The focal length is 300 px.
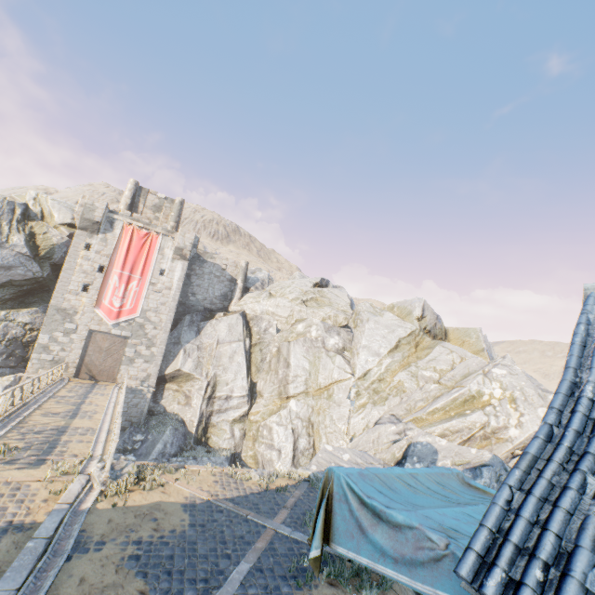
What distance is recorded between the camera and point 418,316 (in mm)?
26922

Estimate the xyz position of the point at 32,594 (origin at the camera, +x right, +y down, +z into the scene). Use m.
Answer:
(-4.62, 5.17, 5.18)

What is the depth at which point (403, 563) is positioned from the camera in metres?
3.59

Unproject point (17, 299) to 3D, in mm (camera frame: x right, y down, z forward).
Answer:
(-22480, 186, 23859)

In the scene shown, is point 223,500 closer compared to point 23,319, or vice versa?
point 223,500

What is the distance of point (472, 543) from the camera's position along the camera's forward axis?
233 centimetres

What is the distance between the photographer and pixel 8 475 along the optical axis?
8.51m

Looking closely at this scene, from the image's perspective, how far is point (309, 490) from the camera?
11516mm

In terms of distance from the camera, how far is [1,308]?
22.9 meters

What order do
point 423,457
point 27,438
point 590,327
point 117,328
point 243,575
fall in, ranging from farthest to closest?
point 117,328, point 423,457, point 27,438, point 243,575, point 590,327

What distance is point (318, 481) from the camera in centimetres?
1198

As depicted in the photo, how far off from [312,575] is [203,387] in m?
21.9

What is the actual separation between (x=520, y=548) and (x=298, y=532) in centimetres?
818

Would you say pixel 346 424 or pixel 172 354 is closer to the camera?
pixel 346 424

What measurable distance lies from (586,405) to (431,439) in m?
15.1

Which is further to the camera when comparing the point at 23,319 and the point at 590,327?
the point at 23,319

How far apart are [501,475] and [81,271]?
3072cm

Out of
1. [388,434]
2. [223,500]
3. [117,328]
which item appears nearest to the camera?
[223,500]

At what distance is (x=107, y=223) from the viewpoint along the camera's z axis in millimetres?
25734

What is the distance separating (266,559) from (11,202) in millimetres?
31671

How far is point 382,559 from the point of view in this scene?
384cm

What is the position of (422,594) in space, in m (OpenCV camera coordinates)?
(1.51, 3.58, 3.59)

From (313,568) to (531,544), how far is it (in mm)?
3870
